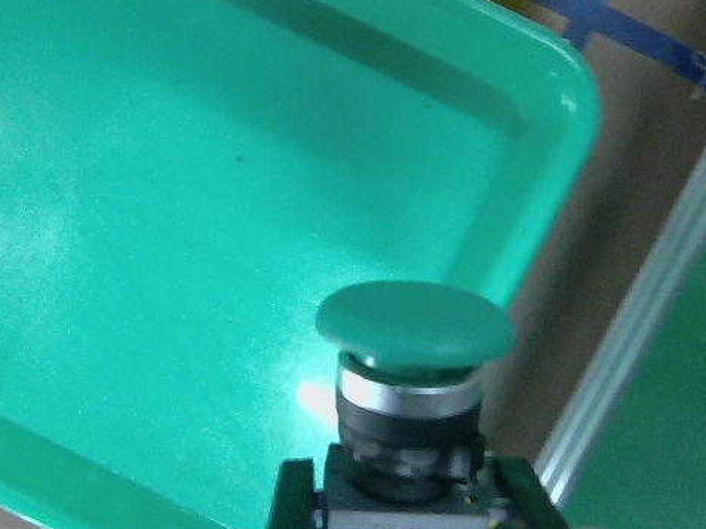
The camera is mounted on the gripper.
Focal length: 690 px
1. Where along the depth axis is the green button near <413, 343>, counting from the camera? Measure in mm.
Its depth is about 128 mm.
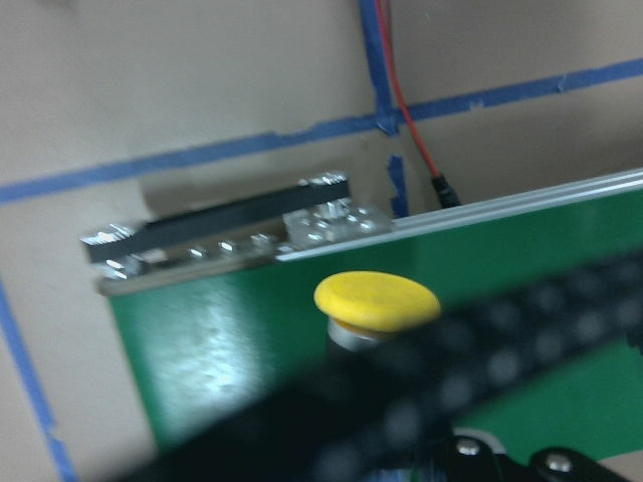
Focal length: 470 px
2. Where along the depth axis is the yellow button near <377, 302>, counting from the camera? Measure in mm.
Its depth is about 166 mm.
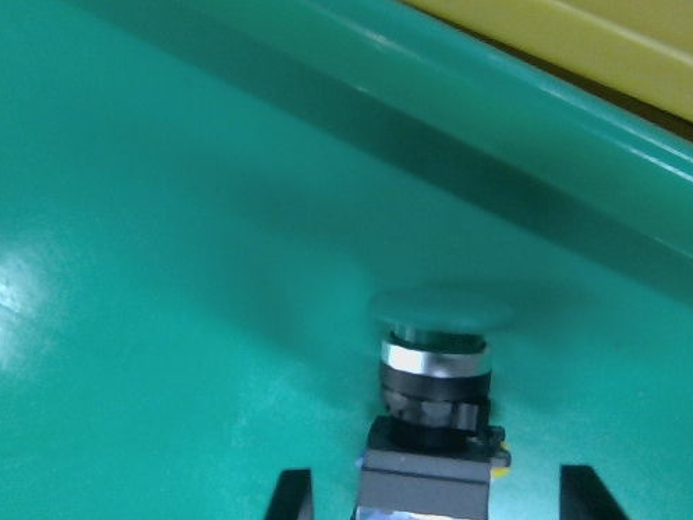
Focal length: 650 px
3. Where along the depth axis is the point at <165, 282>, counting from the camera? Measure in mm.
Its depth is about 202 mm.
